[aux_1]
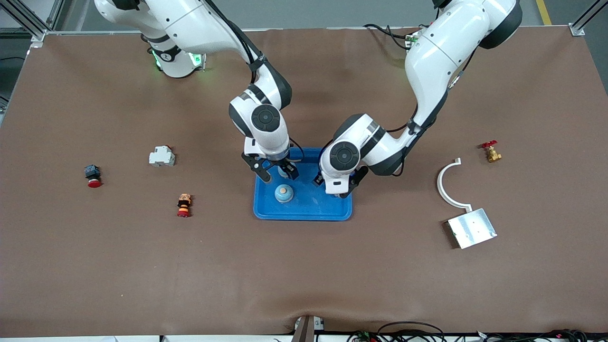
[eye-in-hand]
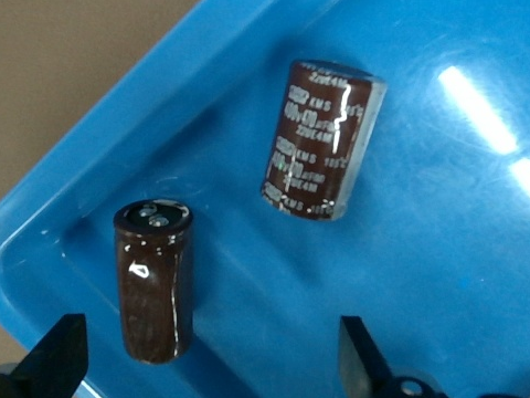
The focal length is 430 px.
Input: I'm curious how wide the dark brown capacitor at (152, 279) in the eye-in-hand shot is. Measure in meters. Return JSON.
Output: {"value_m": 0.024}
